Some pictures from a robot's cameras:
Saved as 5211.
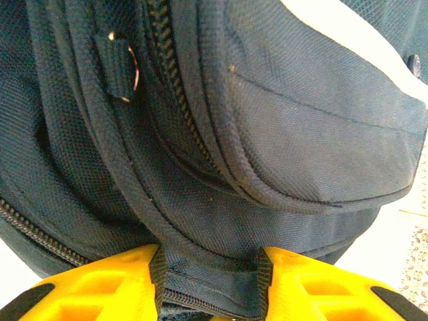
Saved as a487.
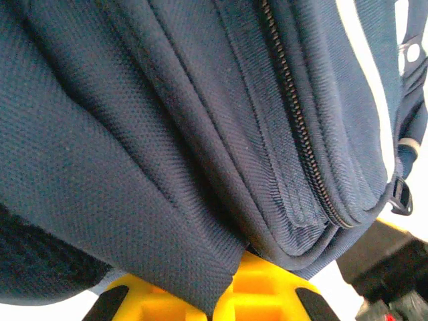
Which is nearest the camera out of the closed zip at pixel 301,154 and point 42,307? The closed zip at pixel 301,154
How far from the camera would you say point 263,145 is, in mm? 72 millimetres
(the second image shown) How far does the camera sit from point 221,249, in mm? 68 millimetres
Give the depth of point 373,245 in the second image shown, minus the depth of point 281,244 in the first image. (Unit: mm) 90 millimetres
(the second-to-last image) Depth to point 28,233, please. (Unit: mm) 79 millimetres
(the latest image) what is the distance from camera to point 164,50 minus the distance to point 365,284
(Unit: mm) -145 millimetres
